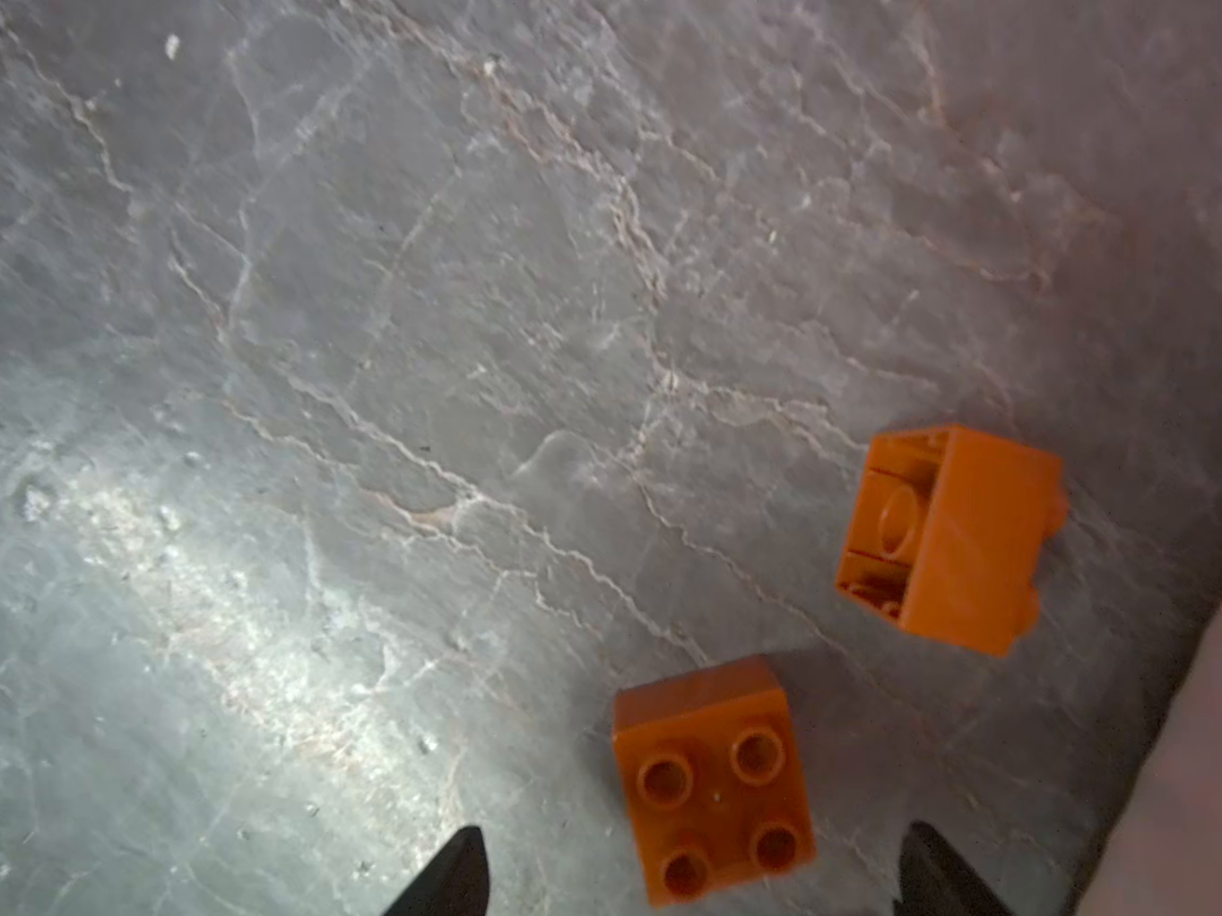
To hide the orange lego at pixel (959, 505), which half of the photo should you cover, the left or right? Answer: right
If the camera swivels sideways, in which direction, right or left, does the orange lego at pixel (959, 505) get centred before it is lost? Answer: right
